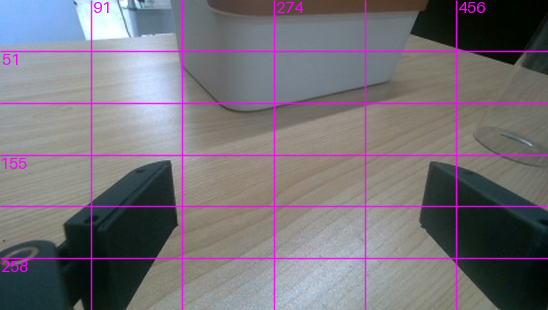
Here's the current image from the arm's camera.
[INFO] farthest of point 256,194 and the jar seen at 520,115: The jar seen at 520,115.
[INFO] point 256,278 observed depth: 13.5 centimeters.
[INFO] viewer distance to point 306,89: 28.1 centimeters.
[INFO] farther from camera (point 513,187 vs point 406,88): Point 406,88.
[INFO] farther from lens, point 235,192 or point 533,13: Point 533,13.
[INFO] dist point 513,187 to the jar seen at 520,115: 6.2 centimeters.
